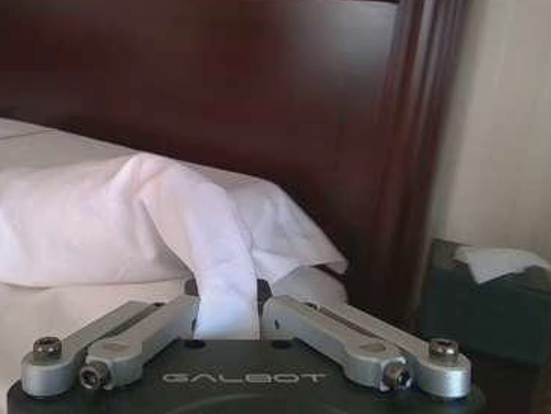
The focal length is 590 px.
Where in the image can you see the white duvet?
(82,224)

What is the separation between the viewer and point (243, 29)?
0.91 meters

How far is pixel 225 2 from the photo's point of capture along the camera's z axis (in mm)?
914

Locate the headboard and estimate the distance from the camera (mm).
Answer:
(172, 43), 974 mm

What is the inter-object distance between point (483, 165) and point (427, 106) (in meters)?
0.19

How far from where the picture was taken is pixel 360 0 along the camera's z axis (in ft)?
2.72

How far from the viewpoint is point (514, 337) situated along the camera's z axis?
2.562 ft

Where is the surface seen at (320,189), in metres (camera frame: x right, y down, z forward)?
(0.066, -0.028, 0.919)

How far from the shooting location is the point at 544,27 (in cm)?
89.6

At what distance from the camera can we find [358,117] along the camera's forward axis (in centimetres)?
86.8

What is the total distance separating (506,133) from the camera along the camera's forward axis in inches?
37.27

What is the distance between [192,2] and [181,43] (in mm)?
70

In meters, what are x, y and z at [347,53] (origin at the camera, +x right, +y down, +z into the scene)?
(0.103, -0.221, 0.854)

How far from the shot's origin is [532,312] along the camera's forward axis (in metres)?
0.77
